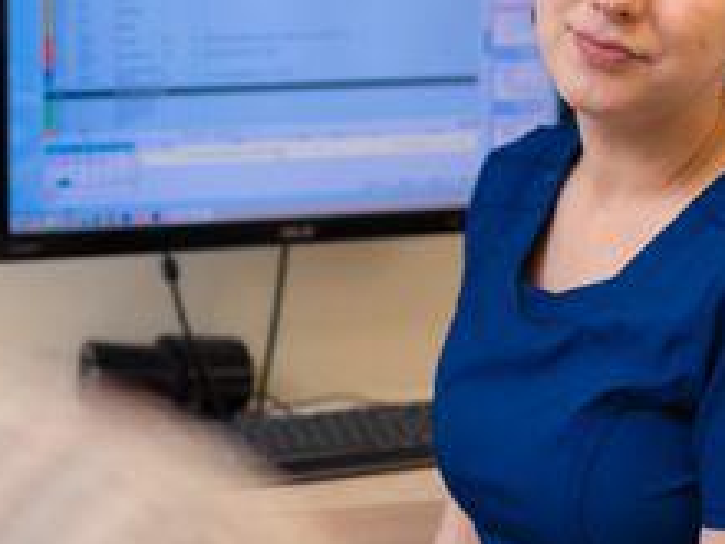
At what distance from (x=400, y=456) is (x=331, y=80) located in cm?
42

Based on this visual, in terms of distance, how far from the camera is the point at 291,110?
2455mm

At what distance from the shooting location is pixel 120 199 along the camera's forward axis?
93.7 inches

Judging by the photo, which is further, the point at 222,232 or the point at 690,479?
the point at 222,232

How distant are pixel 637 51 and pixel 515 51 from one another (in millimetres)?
713

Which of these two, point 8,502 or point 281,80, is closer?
point 8,502

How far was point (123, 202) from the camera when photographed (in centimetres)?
238

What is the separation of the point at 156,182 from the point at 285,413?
0.27m

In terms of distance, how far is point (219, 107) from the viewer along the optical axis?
242cm

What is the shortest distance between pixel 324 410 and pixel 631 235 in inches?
26.8

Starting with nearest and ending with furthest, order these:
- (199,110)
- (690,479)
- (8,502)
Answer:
(8,502), (690,479), (199,110)

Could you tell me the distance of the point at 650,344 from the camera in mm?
1758

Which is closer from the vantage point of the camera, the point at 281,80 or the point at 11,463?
the point at 11,463

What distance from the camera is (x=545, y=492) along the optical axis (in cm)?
179

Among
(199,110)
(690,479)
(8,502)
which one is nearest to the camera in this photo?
(8,502)

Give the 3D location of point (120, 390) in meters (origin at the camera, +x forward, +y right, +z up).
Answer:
(2.41, -0.24, -0.12)

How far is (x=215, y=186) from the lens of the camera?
2.43 metres

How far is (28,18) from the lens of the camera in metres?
2.31

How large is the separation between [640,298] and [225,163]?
2.43ft

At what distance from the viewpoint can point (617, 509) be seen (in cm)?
176

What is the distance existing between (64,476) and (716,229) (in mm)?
1317

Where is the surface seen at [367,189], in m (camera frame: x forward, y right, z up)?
(2.51, 0.00, 0.08)

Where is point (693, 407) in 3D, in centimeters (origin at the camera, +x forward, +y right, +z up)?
(174, 23, -10)
